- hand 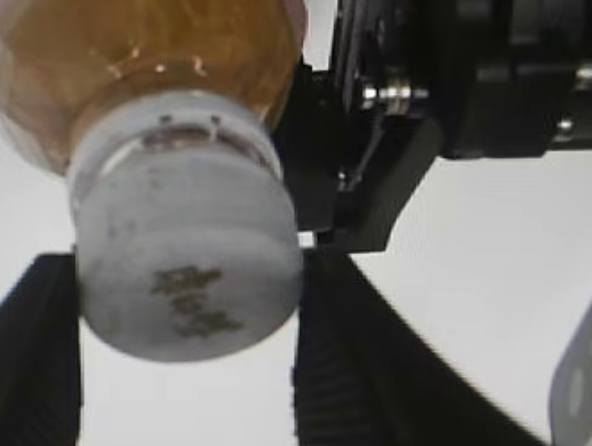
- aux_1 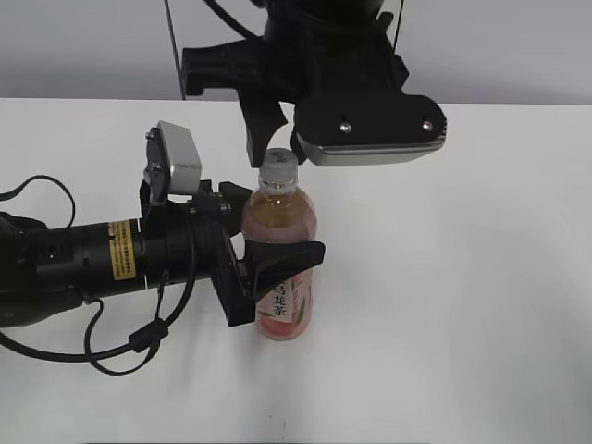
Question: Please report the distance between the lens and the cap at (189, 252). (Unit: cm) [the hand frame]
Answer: ~10.2 centimetres

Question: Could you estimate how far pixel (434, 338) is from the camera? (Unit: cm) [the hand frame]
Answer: ~52.1 centimetres

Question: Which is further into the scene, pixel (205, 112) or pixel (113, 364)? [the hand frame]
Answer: Pixel (113, 364)

